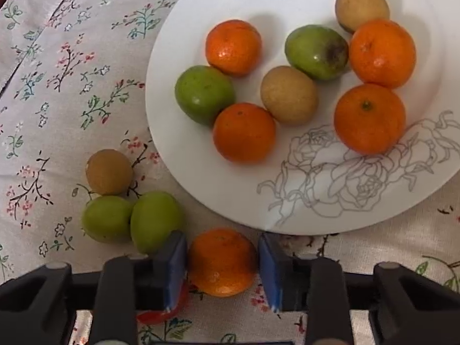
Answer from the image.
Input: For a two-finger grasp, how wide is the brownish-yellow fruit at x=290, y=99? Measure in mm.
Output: 27
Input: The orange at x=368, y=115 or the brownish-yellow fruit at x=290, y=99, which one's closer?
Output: orange
